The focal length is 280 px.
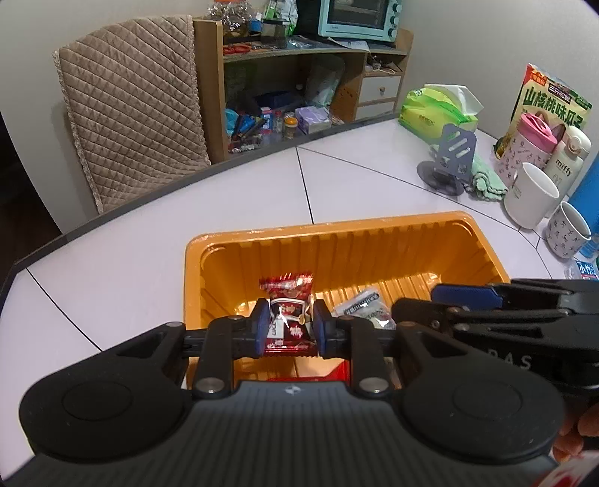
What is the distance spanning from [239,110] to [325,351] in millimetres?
1035

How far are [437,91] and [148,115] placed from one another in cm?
80.5

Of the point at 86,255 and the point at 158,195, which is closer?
the point at 86,255

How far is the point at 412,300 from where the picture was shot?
0.161m

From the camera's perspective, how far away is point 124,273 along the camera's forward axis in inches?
10.10

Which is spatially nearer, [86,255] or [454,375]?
[454,375]

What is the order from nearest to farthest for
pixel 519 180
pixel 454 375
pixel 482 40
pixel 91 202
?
pixel 454 375
pixel 519 180
pixel 482 40
pixel 91 202

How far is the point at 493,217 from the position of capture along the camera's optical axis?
0.361 m

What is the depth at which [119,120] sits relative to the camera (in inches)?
26.88

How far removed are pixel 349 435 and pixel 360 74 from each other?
116.5cm

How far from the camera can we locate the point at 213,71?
2.170 feet

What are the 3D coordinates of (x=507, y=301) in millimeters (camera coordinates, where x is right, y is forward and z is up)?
(150, 148, -46)

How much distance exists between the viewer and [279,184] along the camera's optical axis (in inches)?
14.37

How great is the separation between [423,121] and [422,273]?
0.344 meters

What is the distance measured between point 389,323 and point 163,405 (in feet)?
0.674

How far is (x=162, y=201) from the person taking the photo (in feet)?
1.080

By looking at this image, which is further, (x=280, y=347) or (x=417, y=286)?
(x=417, y=286)

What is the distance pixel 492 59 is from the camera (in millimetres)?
719

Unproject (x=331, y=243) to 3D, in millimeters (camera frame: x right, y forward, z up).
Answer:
(32, 229, -6)

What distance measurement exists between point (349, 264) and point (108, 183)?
2.873 feet

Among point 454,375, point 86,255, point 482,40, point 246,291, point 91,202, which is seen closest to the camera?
point 454,375

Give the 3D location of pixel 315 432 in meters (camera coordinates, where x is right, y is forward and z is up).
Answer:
(0.005, 0.045, -0.039)

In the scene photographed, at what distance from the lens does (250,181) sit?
365 millimetres
